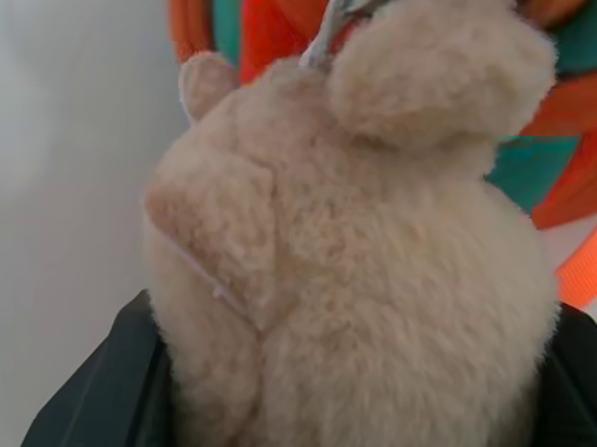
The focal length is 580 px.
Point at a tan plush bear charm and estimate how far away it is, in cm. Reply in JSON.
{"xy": [341, 298], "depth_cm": 6.4}
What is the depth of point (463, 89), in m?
0.062
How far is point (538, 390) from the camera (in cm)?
7.4
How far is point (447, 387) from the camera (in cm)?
6.7
